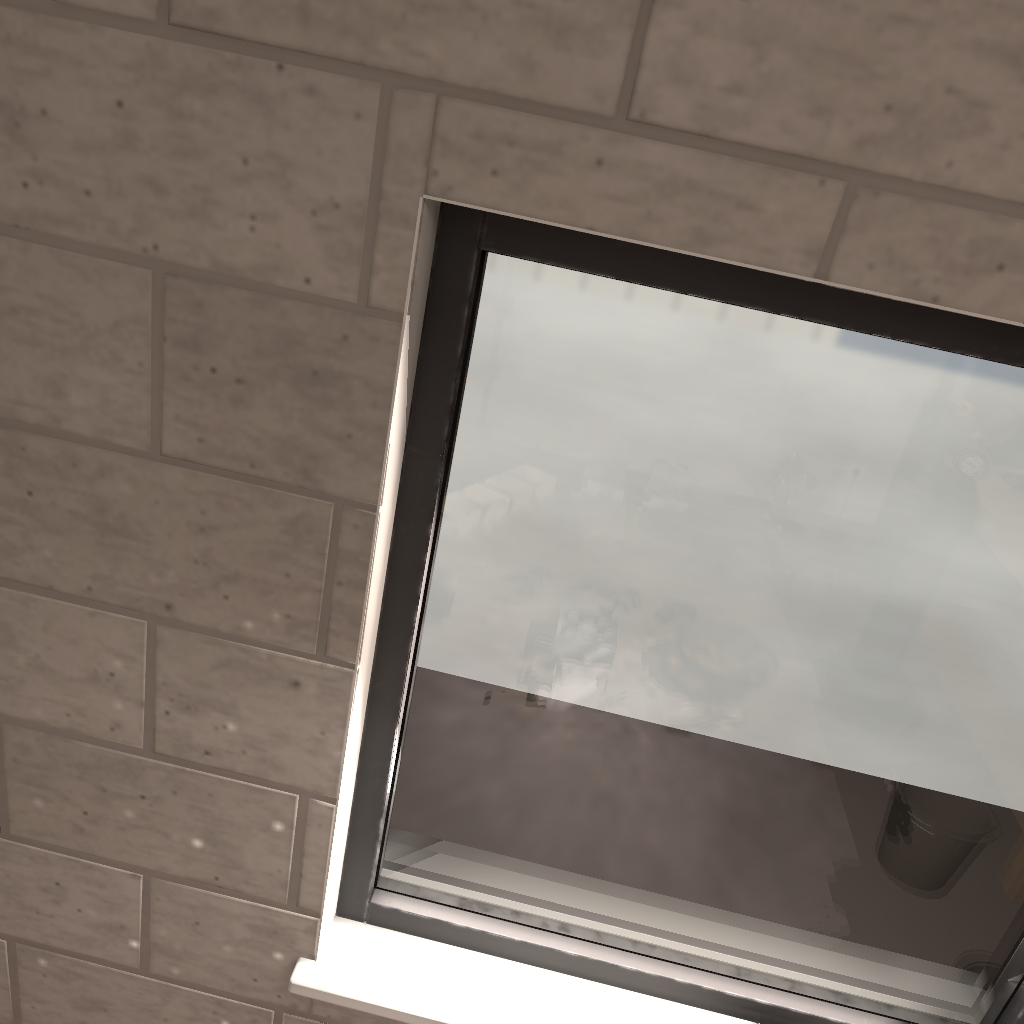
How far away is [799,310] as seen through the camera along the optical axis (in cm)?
95.1

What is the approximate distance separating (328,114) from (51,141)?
0.30 metres

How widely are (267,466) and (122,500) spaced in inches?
7.74

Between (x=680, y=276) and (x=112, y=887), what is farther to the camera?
(x=112, y=887)

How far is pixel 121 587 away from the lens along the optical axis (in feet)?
3.65

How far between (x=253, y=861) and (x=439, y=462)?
0.66m

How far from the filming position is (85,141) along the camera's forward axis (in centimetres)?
90.0

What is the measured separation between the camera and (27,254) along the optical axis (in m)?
0.95

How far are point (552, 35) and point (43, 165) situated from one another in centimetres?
54.3

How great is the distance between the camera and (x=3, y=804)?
1296 mm

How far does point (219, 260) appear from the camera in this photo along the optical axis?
93.0 cm

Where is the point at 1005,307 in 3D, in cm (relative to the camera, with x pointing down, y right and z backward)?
(-19.7, 47.6, -84.5)

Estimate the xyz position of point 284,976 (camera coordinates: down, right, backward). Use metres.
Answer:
(0.721, -0.353, -1.361)

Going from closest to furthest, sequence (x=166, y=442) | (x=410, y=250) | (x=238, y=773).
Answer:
(x=410, y=250)
(x=166, y=442)
(x=238, y=773)

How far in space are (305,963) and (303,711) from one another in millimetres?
461

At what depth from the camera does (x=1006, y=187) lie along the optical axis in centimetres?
80.4

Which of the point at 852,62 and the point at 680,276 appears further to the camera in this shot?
the point at 680,276

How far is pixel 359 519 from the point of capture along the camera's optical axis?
3.374ft

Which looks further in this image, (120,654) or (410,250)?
(120,654)

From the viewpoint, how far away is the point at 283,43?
83.7 cm

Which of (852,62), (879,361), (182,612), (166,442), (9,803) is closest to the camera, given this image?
(852,62)

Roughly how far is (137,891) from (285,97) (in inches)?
44.98

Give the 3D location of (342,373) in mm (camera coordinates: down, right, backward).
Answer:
(-152, -186, -960)
